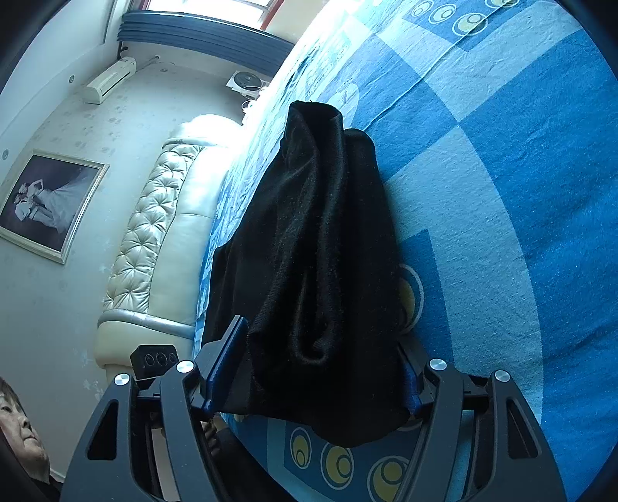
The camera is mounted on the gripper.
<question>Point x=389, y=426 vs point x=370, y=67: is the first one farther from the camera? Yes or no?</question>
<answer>no</answer>
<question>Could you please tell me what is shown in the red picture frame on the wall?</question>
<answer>The frame is actually a pale colour rather than red, and it holds a picture that includes a figure in a white gown.</answer>
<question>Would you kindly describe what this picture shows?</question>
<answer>A gripper is at a piece of folded black fabric lying on a blue patterned bed covering, with a tufted headboard, a framed picture and part of a person's face in the background.</answer>
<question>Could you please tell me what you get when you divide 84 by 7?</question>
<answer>Dividing 84 by 7 gives 12.</answer>
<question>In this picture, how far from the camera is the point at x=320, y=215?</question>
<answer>0.087 m</answer>
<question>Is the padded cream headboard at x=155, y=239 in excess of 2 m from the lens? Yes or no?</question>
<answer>no</answer>
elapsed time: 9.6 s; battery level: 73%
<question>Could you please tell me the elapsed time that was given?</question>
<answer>The elapsed time given is 9.6 s.</answer>
